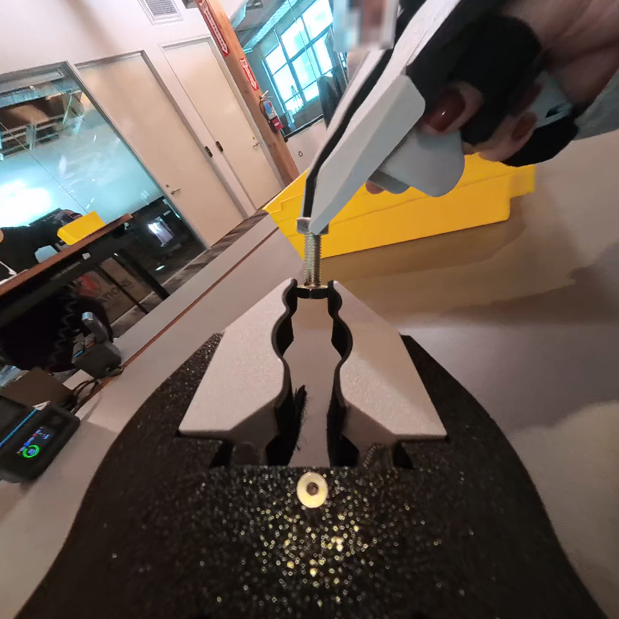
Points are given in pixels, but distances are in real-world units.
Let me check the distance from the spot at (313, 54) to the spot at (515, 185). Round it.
About 597 cm.

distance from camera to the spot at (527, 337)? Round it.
The depth is 17 cm.

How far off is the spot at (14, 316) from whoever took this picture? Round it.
About 119 cm from the camera.

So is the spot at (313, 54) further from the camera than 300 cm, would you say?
yes

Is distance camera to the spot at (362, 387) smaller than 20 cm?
yes

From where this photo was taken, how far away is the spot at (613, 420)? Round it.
Approximately 12 cm.

